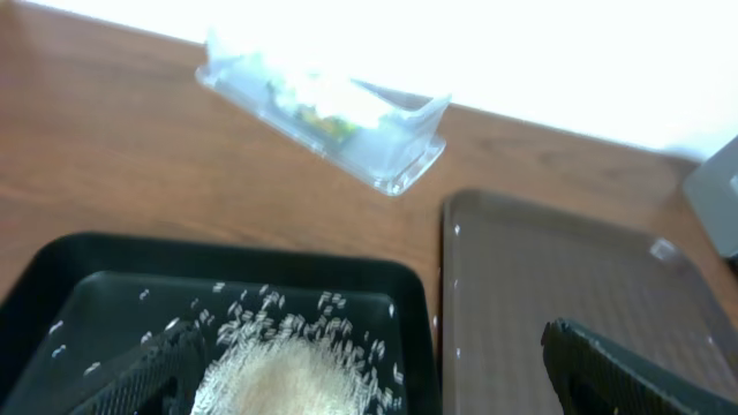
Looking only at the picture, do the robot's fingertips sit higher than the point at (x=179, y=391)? Yes.
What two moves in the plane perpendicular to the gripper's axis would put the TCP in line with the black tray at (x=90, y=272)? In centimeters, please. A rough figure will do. It's 21 cm left and 9 cm down.
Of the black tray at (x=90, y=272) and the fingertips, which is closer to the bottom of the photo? The fingertips are nearer the bottom of the photo than the black tray at (x=90, y=272).
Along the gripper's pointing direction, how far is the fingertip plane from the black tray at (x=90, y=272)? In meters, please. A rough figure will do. Still 0.16 m.
